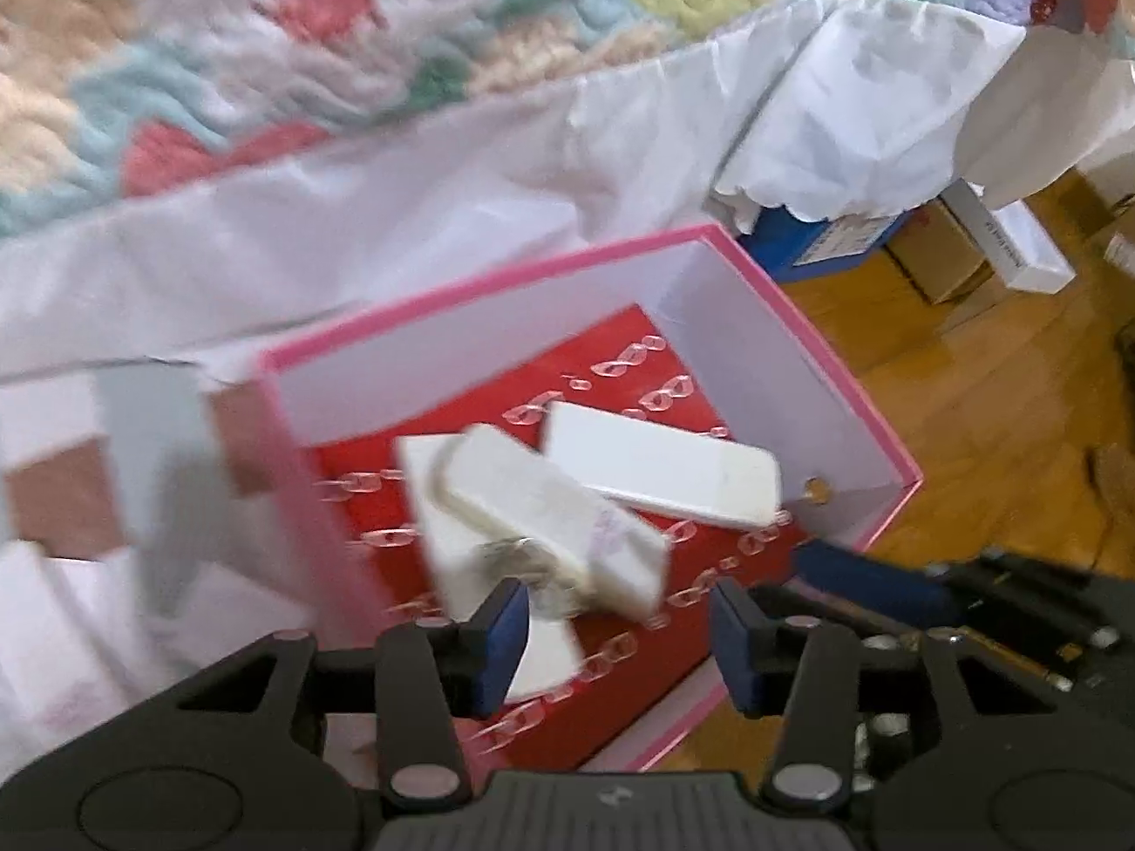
### What's the real length of the white case located at (654,467), longest dimension? Round it.
14 cm

### Please report the distance between the lens and the pink box located at (363,373). Round it.
28 cm

### What's the distance from my viewpoint to the white case located at (654,467)? Round it.
37 cm

